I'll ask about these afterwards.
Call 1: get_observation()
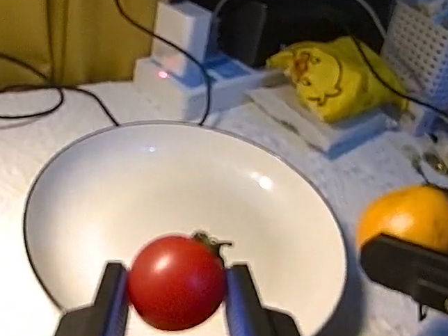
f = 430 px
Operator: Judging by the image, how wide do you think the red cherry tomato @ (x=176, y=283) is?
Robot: About 2.7 cm.
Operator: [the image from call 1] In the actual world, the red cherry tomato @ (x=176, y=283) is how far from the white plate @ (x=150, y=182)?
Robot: About 17.0 cm.
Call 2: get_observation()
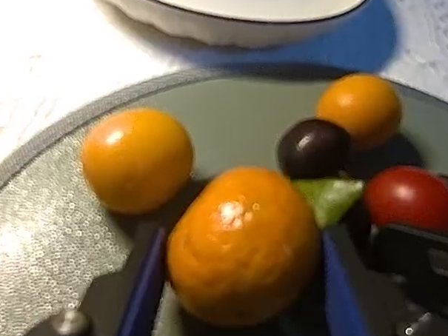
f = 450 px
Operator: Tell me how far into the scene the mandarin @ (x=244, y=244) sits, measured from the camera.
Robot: About 10.4 cm.
